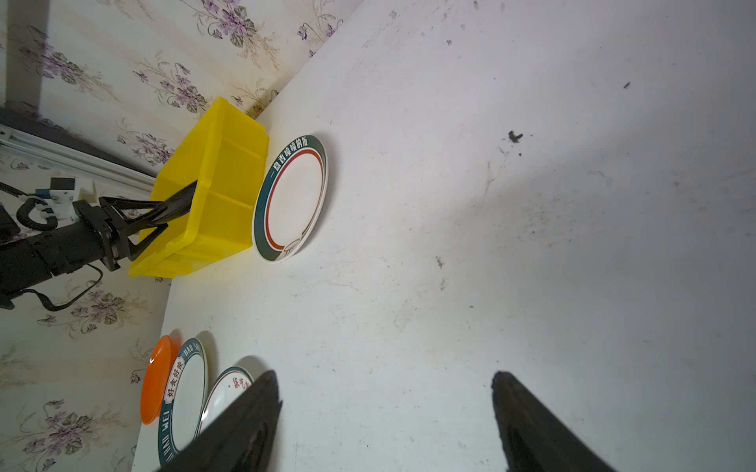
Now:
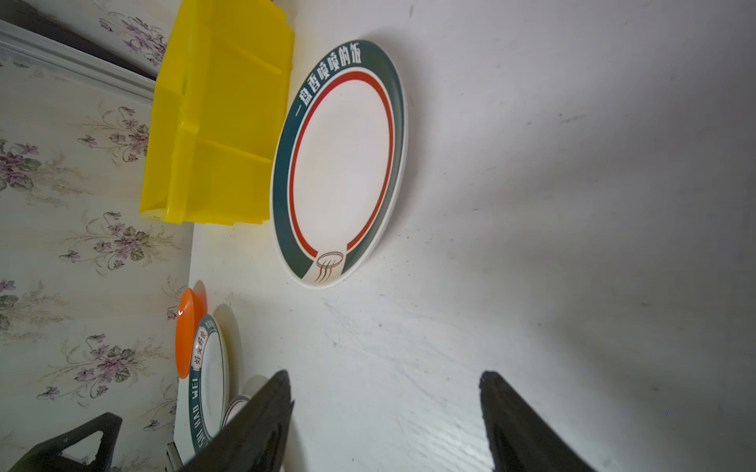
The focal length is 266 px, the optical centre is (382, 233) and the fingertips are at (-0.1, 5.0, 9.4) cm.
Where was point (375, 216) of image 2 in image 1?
[315, 213]
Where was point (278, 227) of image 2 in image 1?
[257, 240]
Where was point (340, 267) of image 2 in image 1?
[297, 246]
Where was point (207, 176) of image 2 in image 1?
[212, 212]
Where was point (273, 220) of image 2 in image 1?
[253, 238]
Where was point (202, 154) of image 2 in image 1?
[210, 201]
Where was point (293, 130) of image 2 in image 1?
[269, 183]
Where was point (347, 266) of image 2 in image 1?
[300, 243]
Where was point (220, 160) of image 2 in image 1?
[220, 206]
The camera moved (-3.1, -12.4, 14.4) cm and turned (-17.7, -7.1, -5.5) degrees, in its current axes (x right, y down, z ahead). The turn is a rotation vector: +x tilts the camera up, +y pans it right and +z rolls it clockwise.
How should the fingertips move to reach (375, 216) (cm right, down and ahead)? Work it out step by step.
Same point in image 1: (315, 213)
Lens distortion: small
Corrected for the turn = (315, 213) rotated by (17.7, 7.1, 5.5) degrees = (352, 122)
Parallax in y = 122 - 216 = -94 px
Pixels from centre = 122 - 233 = -111 px
Depth = (focal length * move down - pixels from centre * move ahead) / parallax = (266 * (-12.4) - (-111) * 14.4) / (-94) = (-3298.4 - (-1598.4)) / (-94) = -1700 / (-94) = 18.1 cm
Right of the camera = (x - centre x) * depth / focal length = (375 - 382) * 18.1 / 266 = -0.5 cm
Down from the camera = (y - centre y) * depth / focal length = (216 - 233) * 18.1 / 266 = -1.2 cm
From the fingertips = (right, down, depth) - fingertips = (-0.5, -1.2, 18.1) - (-0.1, 5.0, 9.4) = (-0.4, -6.2, 8.7) cm
Between the fingers? no
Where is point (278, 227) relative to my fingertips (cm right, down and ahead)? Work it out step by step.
Same point in image 1: (257, 240)
Lens distortion: small
Corrected for the turn = (257, 240) rotated by (17.7, 7.1, 5.5) degrees = (295, 147)
Parallax in y = 147 - 227 = -80 px
Pixels from centre = 147 - 233 = -86 px
Depth = (focal length * move down - pixels from centre * move ahead) / parallax = (266 * (-12.4) - (-86) * 14.4) / (-80) = (-3298.4 - (-1238.4)) / (-80) = -2060 / (-80) = 25.8 cm
Right of the camera = (x - centre x) * depth / focal length = (278 - 382) * 25.8 / 266 = -10.1 cm
Down from the camera = (y - centre y) * depth / focal length = (227 - 233) * 25.8 / 266 = -0.6 cm
From the fingertips = (right, down, depth) - fingertips = (-10.1, -0.6, 25.8) - (-0.1, 5.0, 9.4) = (-10.0, -5.6, 16.4) cm
Between the fingers? no
